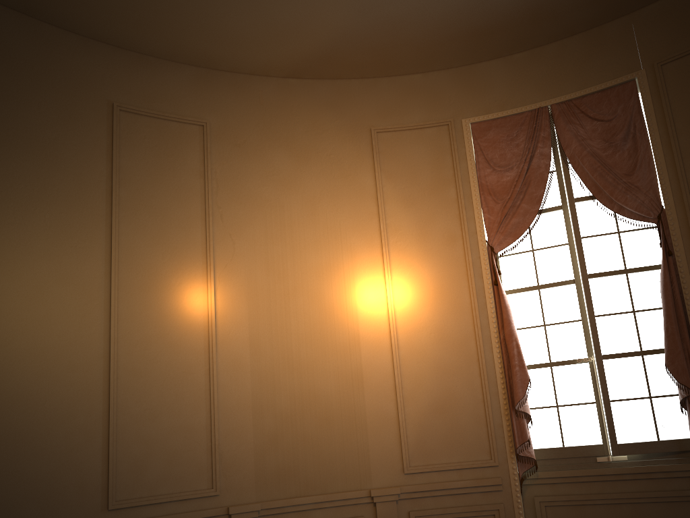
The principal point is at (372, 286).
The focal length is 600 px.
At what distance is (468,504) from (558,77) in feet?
11.2

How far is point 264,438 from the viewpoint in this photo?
430 cm

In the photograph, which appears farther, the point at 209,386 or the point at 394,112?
the point at 394,112

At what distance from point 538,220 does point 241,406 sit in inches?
109

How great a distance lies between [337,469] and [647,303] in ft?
8.52

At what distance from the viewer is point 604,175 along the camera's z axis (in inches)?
179

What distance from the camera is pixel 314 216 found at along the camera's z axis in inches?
190

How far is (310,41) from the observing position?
15.2 ft

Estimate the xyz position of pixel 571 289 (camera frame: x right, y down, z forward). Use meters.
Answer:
(1.56, 0.02, 4.71)

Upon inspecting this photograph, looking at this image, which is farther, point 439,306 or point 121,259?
point 439,306

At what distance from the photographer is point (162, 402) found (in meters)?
4.06

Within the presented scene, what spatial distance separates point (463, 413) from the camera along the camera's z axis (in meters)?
4.52

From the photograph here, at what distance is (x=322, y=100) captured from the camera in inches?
200

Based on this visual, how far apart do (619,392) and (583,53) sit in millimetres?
2670

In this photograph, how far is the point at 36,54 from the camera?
407 centimetres

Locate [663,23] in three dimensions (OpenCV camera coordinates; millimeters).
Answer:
(2179, -1967, 4479)

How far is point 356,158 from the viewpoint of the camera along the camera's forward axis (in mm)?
4998

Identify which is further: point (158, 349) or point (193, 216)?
point (193, 216)

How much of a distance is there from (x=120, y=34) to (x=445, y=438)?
150 inches

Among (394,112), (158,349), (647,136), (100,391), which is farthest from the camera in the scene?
(394,112)

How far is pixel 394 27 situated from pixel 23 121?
269 centimetres

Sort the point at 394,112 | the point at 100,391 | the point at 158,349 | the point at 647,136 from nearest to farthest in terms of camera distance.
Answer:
the point at 100,391 < the point at 158,349 < the point at 647,136 < the point at 394,112

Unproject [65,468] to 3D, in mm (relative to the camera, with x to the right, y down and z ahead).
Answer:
(-1866, 1102, 3625)
